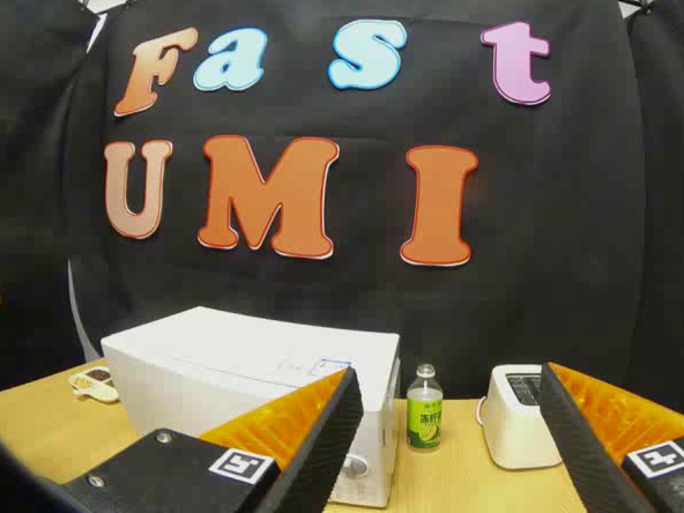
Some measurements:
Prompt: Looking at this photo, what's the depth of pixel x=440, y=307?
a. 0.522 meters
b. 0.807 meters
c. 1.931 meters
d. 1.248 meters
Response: b

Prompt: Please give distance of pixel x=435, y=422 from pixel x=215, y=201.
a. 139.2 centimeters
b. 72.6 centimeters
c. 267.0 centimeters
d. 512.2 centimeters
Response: b

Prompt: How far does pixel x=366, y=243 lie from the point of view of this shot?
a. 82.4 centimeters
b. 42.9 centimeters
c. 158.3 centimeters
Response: a

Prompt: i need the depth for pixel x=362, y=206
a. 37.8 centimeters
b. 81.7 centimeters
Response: b

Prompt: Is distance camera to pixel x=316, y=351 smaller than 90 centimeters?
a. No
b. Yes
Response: b

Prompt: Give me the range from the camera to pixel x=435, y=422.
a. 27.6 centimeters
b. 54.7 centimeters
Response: b

